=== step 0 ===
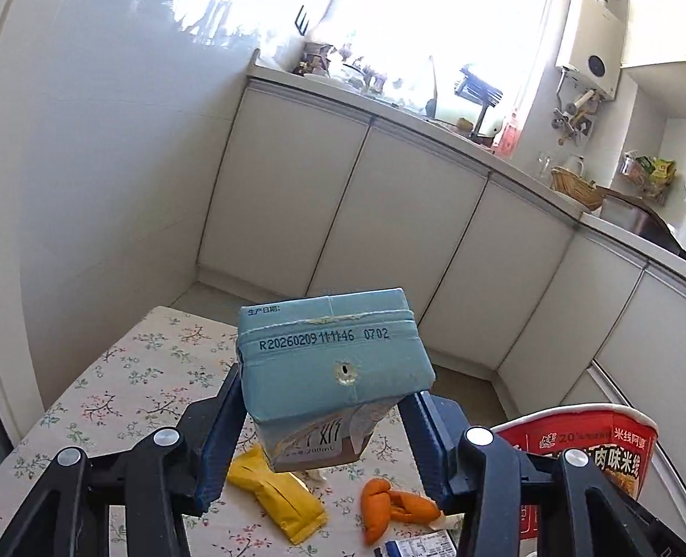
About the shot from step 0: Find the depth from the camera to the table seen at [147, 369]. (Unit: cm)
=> 42.5 cm from the camera.
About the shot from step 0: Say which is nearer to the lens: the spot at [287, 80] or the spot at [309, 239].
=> Looks like the spot at [287, 80].
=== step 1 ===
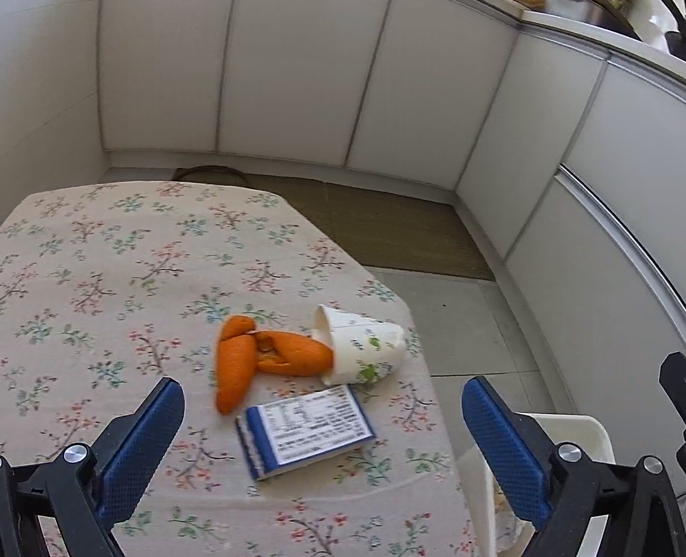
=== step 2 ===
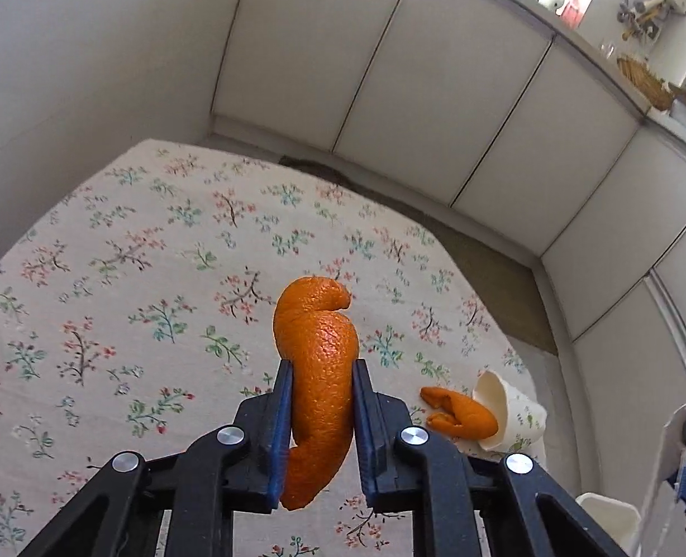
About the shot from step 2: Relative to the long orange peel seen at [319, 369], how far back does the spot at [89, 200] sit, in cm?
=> by 19.0 cm
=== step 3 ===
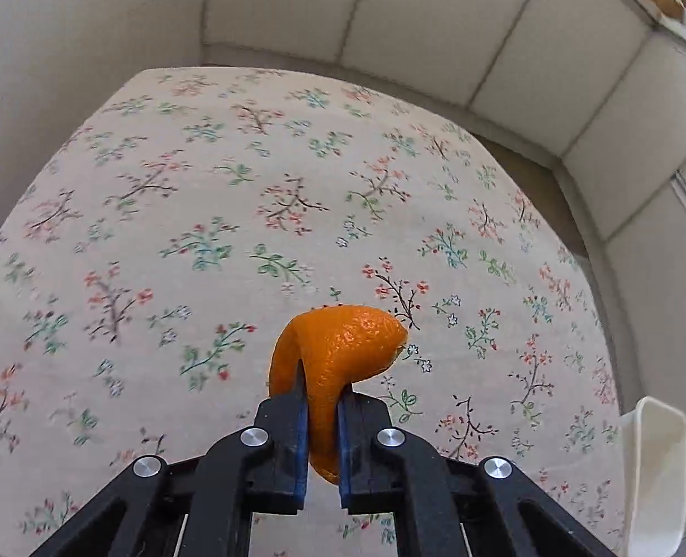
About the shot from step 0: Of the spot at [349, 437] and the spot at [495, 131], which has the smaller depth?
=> The spot at [349, 437] is closer to the camera.
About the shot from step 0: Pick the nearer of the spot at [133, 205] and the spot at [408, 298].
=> That's the spot at [133, 205].
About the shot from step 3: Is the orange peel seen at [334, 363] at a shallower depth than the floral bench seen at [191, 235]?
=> yes
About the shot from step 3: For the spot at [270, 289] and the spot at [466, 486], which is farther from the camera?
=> The spot at [270, 289], I'd say.
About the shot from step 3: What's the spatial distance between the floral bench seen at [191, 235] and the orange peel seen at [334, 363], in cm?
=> 18.0 cm or so.
